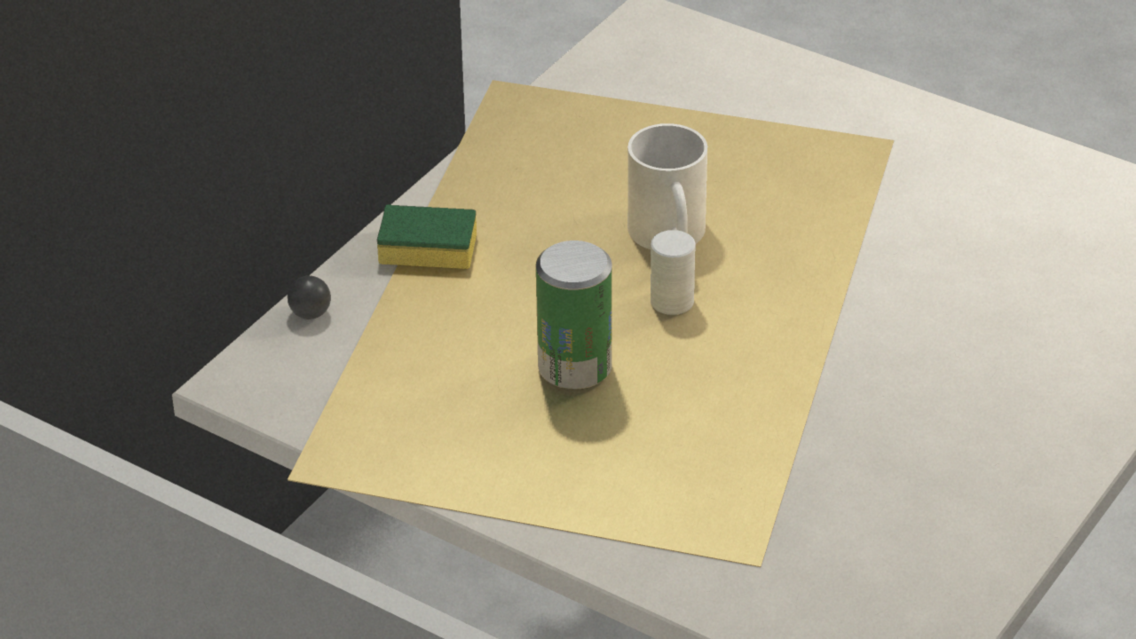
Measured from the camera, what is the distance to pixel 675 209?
2.59 m

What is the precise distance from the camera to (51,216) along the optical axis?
2641 mm

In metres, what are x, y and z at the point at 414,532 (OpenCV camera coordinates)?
(-0.176, 0.246, 3.224)

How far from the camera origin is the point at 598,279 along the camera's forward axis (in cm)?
240.0

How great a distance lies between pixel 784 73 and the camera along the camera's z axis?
112.05 inches

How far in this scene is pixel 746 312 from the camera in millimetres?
2551

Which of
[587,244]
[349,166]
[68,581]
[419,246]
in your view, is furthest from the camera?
[349,166]

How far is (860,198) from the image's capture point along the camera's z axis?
2682 mm

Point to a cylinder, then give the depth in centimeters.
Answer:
(672, 272), 251.6 centimeters

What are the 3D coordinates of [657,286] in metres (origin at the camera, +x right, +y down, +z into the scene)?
(0.081, -0.030, 2.535)

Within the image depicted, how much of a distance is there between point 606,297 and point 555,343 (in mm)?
62

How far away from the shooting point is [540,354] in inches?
97.15

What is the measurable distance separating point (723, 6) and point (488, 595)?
1.23 m

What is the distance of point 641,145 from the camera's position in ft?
8.59

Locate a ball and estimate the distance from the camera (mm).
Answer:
[309, 297], 2526 mm

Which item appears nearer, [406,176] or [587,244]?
[587,244]

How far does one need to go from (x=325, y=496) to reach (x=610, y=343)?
892mm

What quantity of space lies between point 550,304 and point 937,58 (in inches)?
65.63

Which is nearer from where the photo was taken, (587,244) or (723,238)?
(587,244)
